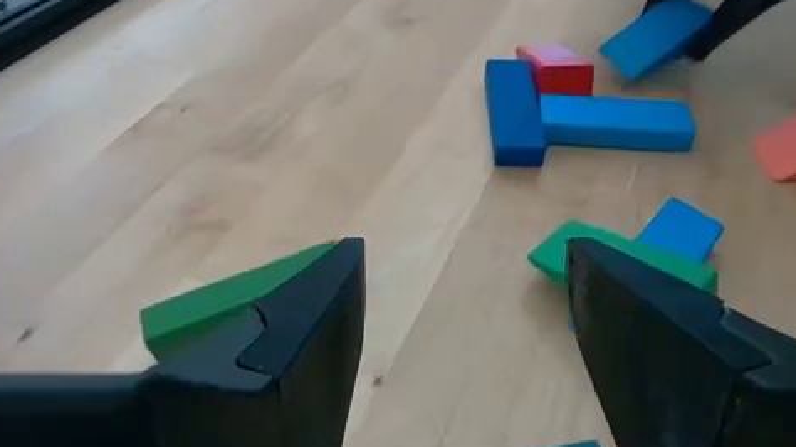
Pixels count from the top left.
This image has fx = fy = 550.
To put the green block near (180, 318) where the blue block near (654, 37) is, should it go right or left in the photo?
right
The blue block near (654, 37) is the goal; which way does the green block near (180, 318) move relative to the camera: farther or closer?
farther
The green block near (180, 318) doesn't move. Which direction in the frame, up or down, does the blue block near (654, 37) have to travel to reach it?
down
